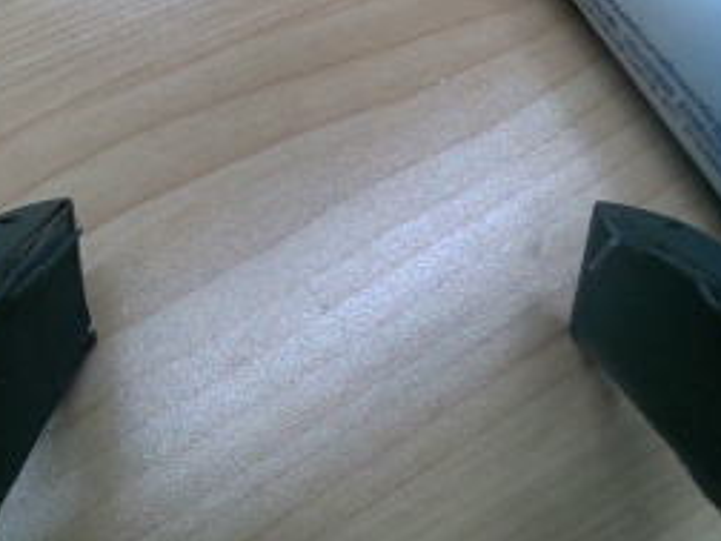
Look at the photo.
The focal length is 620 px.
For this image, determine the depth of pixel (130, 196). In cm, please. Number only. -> 10.8
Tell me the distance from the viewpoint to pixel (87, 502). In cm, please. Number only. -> 8.9
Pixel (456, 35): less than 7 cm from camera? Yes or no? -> no
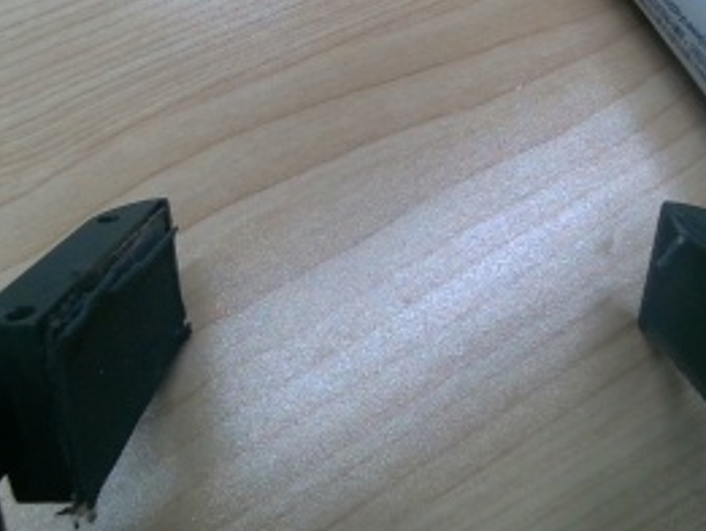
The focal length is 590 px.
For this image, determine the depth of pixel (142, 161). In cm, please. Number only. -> 11.6
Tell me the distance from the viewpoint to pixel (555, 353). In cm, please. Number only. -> 10.0
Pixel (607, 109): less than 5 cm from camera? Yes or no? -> no
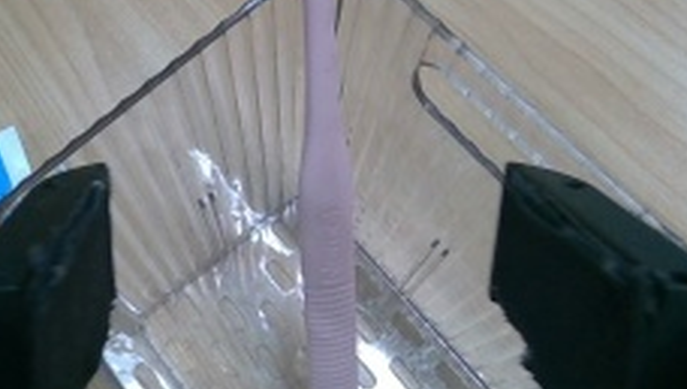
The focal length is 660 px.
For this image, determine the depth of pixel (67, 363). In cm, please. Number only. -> 7.5
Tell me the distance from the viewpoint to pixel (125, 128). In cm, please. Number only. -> 12.4
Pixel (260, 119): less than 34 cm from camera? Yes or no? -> yes
